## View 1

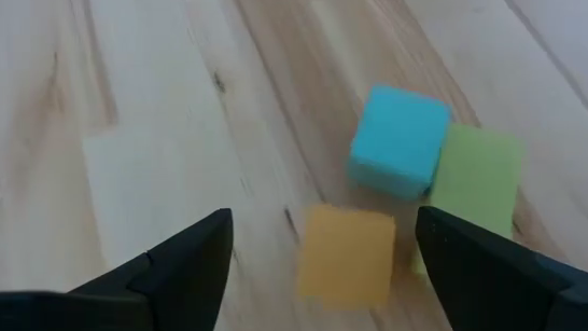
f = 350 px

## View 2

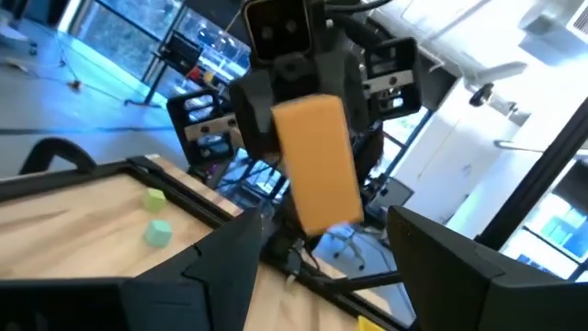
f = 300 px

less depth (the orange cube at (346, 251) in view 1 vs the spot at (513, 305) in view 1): the spot at (513, 305) in view 1
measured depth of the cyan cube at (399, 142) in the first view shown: 121 millimeters
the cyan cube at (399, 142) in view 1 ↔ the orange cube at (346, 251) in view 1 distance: 42 millimeters
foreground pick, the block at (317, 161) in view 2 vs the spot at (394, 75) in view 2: the block at (317, 161) in view 2
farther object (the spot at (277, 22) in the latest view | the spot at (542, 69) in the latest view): the spot at (542, 69) in the latest view
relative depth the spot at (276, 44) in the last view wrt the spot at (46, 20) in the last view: -4013 millimeters
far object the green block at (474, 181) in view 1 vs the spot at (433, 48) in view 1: the spot at (433, 48) in view 1
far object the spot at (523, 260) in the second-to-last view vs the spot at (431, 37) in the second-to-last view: the spot at (431, 37) in the second-to-last view
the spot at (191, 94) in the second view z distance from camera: 217 millimeters
